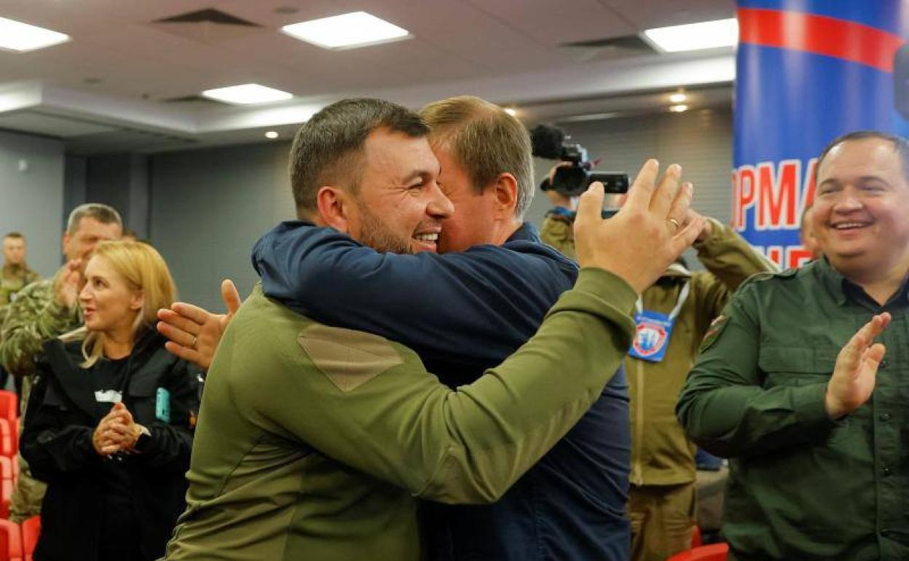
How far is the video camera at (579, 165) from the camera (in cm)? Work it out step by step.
Edges: (530, 130), (625, 193)
True span ≈ 40.0 cm
Apparent span = √((625 - 530)² + (193 - 130)²) = 114 px
Focal length ≈ 870 px
Distance = focal length · true span / apparent span = 870 · 40.0 / 114 = 305.3 cm
